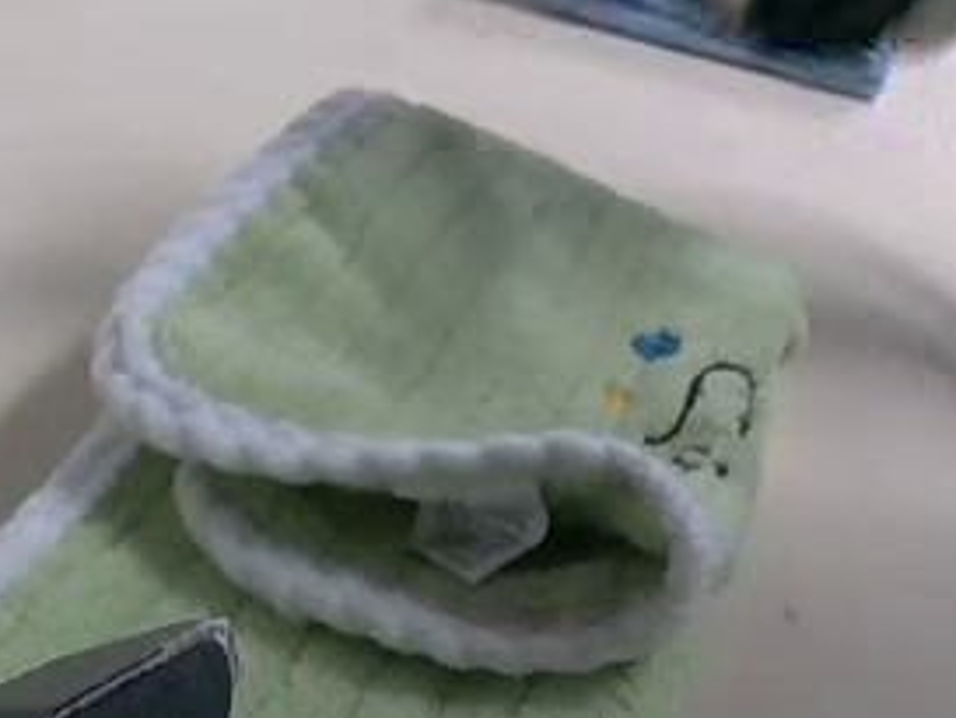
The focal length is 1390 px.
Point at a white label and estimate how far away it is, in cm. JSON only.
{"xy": [485, 534], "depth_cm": 22.0}
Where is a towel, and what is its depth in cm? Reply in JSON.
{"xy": [435, 394], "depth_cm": 25.5}
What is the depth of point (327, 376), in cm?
24.7
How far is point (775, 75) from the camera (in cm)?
53.0
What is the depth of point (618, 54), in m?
0.510
